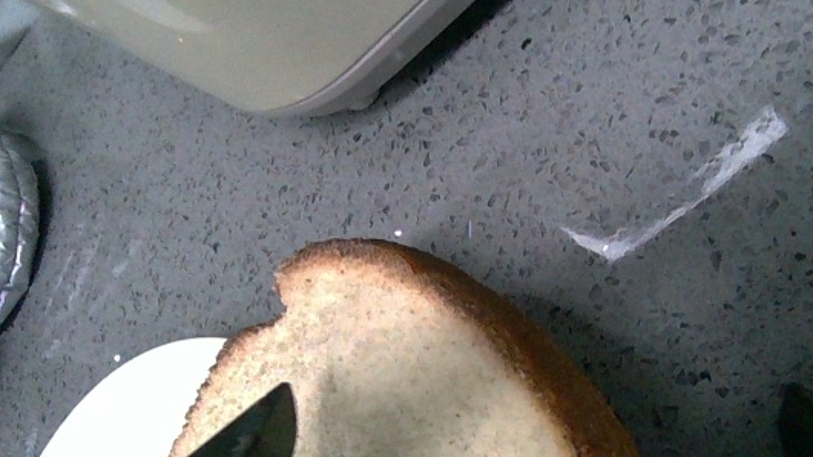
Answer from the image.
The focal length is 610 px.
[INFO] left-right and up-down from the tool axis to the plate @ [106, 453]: 4.6 in to the left, then 2.7 in down.
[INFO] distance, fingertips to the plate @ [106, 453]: 5.7 in.
